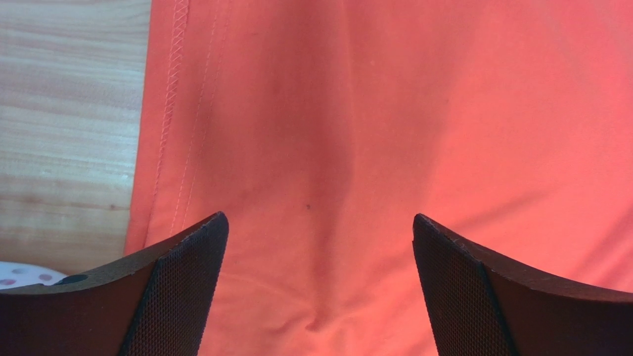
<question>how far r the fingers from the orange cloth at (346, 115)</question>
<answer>Distance is 8 centimetres.</answer>
